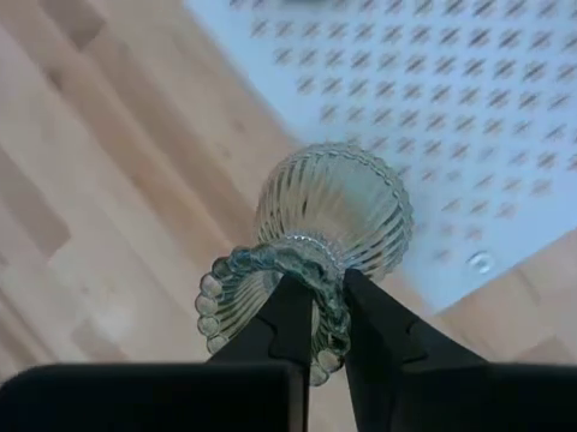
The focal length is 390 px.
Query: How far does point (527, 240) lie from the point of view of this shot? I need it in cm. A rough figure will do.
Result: 16 centimetres
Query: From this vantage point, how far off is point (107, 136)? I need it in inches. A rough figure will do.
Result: 15 inches
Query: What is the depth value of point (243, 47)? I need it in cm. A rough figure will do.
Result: 17 centimetres
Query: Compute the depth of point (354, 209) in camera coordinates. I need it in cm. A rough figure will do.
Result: 14 centimetres
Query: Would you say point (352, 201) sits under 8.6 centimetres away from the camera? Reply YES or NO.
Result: NO
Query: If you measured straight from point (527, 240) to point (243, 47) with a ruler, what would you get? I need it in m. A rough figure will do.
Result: 0.15 metres
